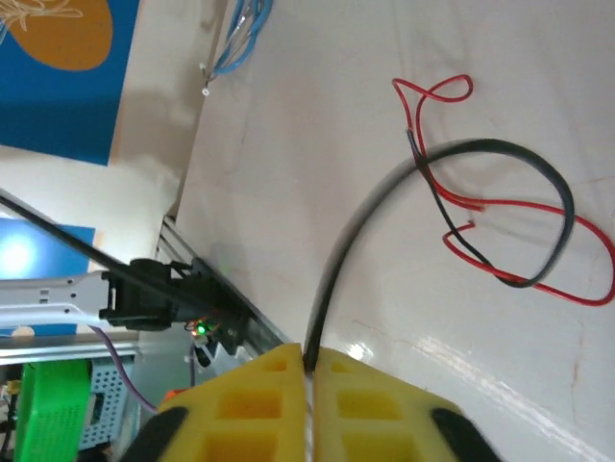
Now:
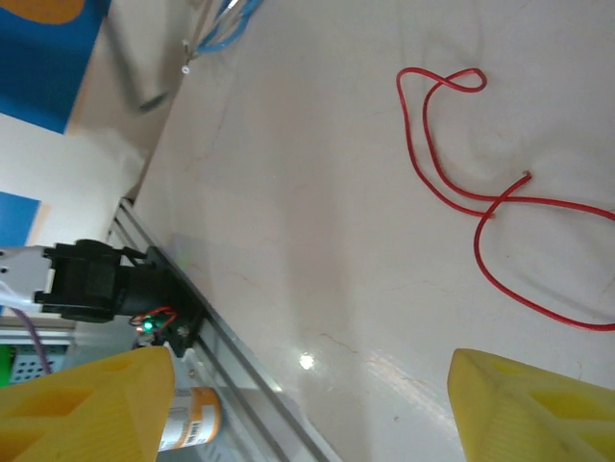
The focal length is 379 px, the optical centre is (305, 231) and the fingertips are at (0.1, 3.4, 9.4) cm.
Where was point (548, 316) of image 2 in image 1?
[544, 291]
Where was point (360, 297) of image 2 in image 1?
[383, 284]
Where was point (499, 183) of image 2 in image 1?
[485, 186]
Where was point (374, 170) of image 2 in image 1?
[382, 170]
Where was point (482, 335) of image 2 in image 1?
[492, 310]
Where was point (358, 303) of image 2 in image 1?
[382, 290]
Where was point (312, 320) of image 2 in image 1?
[344, 309]
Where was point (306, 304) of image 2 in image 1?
[337, 295]
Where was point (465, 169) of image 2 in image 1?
[458, 173]
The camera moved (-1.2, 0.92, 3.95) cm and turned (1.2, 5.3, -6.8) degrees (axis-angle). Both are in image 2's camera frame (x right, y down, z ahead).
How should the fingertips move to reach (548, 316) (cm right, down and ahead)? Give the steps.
Same point in image 1: (544, 291)
Lens distortion: small
With the camera's turn undone = (544, 291) rotated by (-1.2, -5.3, 6.8) degrees = (490, 321)
Shift in x = 490 - 548 = -58 px
Pixels from centre = 490 - 305 = 185 px
Depth = (focal length * move right - pixels from centre * move ahead) / shift = (379 * (-1.2) - 185 * 3.95) / (-58) = (-454.8 - 730.75) / (-58) = -1185.55 / (-58) = 20.4 cm
Right of the camera ≈ 13.2 cm
Down from the camera ≈ 4.7 cm
From the fingertips = (right, down, depth) - fingertips = (13.2, 4.7, 20.4) - (0.1, 3.4, 9.4) = (13.1, 1.3, 11.0) cm
Between the fingers? no
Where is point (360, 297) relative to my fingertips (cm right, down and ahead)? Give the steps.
Same point in image 1: (383, 284)
Lens distortion: small
With the camera's turn undone = (383, 284) rotated by (-1.2, -5.3, 6.8) degrees = (340, 298)
Shift in x = 340 - 360 = -20 px
Pixels from centre = 340 - 305 = 35 px
Depth = (focal length * move right - pixels from centre * move ahead) / shift = (379 * (-1.2) - 35 * 3.95) / (-20) = (-454.8 - 138.25) / (-20) = -593.05 / (-20) = 29.7 cm
Right of the camera = (x - centre x) * depth / focal length = (360 - 305) * 29.7 / 379 = 4.3 cm
Down from the camera = (y - centre y) * depth / focal length = (297 - 231) * 29.7 / 379 = 5.2 cm
From the fingertips = (right, down, depth) - fingertips = (4.3, 5.2, 29.7) - (0.1, 3.4, 9.4) = (4.2, 1.8, 20.3) cm
Between the fingers? no
